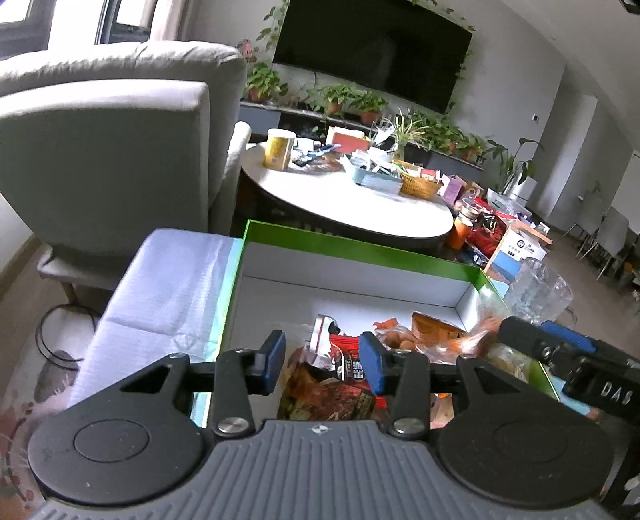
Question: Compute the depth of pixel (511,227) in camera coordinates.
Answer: Pixel (511,227) is at a depth of 76.3 centimetres.

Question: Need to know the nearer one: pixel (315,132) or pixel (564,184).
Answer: Measured from the camera, the closer of pixel (315,132) and pixel (564,184) is pixel (315,132).

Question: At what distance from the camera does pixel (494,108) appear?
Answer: The scene depth at pixel (494,108) is 235.8 centimetres.

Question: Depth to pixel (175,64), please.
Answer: Pixel (175,64) appears at a camera distance of 35.9 centimetres.

